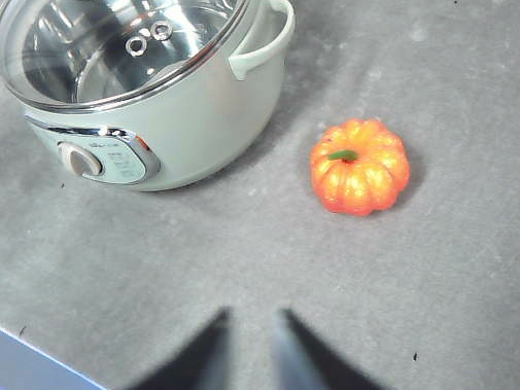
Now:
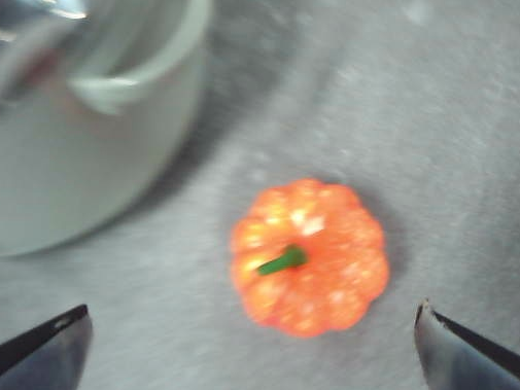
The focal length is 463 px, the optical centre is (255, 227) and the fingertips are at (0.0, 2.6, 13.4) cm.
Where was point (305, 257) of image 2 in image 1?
[357, 155]
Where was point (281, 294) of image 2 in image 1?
[343, 176]
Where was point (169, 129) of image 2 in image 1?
[267, 104]
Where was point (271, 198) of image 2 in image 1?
[333, 130]
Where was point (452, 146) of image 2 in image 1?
[447, 107]
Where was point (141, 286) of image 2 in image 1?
[249, 207]
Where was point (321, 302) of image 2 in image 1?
[368, 178]
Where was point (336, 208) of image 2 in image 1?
[373, 129]
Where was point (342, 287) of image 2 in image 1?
[380, 169]
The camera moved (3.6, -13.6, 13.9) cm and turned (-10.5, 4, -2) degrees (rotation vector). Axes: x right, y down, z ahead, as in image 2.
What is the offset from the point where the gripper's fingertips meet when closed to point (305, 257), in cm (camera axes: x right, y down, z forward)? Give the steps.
Match in image 1: (357, 155)
Lens distortion: small
Corrected for the turn = (357, 155) rotated by (10.5, -4, 2) degrees = (331, 69)
Parallax in y = 69 - 257 = -188 px
Pixels from centre = 69 - 227 = -158 px
Depth = (focal length · move down - pixels from centre · move ahead) / parallax = (463 · (-13.6) - (-158) · 13.9) / (-188) = (-6296.8 - (-2196.2)) / (-188) = -4100.6 / (-188) = 21.8 cm
Right of the camera = (x - centre x) · depth / focal length = (305 - 255) · 21.8 / 463 = 2.4 cm
Down from the camera = (y - centre y) · depth / focal length = (257 - 227) · 21.8 / 463 = 1.4 cm
From the fingertips = (right, down, depth) - fingertips = (2.4, 1.4, 21.8) - (0.0, 2.6, 13.4) = (2.4, -1.2, 8.4) cm
Between the fingers? no
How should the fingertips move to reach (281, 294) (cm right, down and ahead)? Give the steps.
Match in image 1: (343, 176)
Lens distortion: small
Corrected for the turn = (343, 176) rotated by (10.5, -4, 2) degrees = (316, 91)
Parallax in y = 91 - 294 = -203 px
Pixels from centre = 91 - 227 = -136 px
Depth = (focal length · move down - pixels from centre · move ahead) / parallax = (463 · (-13.6) - (-136) · 13.9) / (-203) = (-6296.8 - (-1890.4)) / (-203) = -4406.4 / (-203) = 21.7 cm
Right of the camera = (x - centre x) · depth / focal length = (281 - 255) · 21.7 / 463 = 1.2 cm
Down from the camera = (y - centre y) · depth / focal length = (294 - 227) · 21.7 / 463 = 3.1 cm
From the fingertips = (right, down, depth) - fingertips = (1.2, 3.1, 21.7) - (0.0, 2.6, 13.4) = (1.2, 0.5, 8.3) cm
Between the fingers? no
